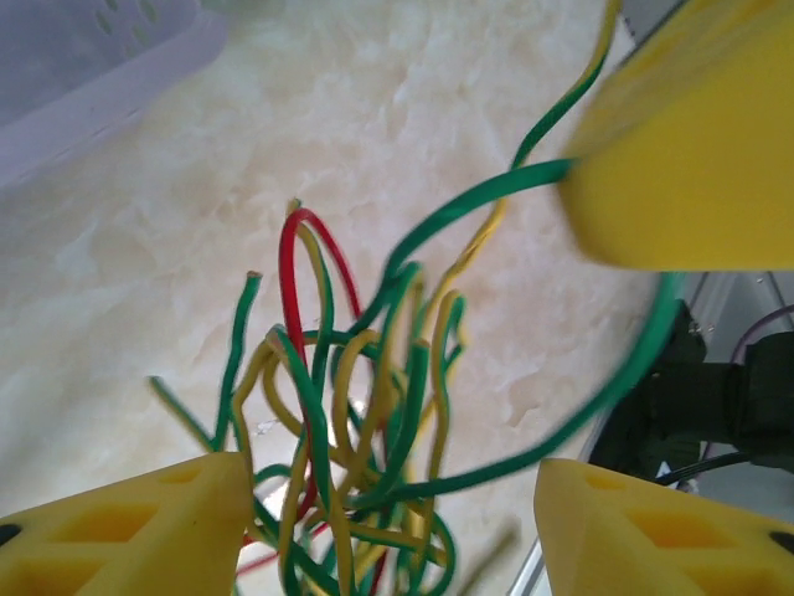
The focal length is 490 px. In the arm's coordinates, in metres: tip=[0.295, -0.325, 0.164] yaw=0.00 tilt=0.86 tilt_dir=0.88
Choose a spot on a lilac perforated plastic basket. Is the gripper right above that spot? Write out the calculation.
Lilac perforated plastic basket: pixel (83, 62)
Going straight down, the gripper lands at: (197, 427)
Error right in the image ≈ -0.056 m
Error up in the image ≈ 0.145 m
Image right, in the arm's axes = (cos(yaw), sin(yaw)) = (cos(0.00), sin(0.00)) = (1.000, 0.000)
Image up, in the arm's axes = (-sin(yaw), cos(yaw)) = (0.000, 1.000)
Move = error right × image right + error up × image up = -0.056 × (1.000, 0.000) + 0.145 × (0.000, 1.000) = (-0.056, 0.145) m
Target = tip + move = (0.295, -0.325) + (-0.056, 0.145) = (0.239, -0.180) m
Distance to move = √((-0.056)² + 0.145²) = 0.155 m
Lined up (within 0.02 m)? 0.155 ≥ 0.02, so no
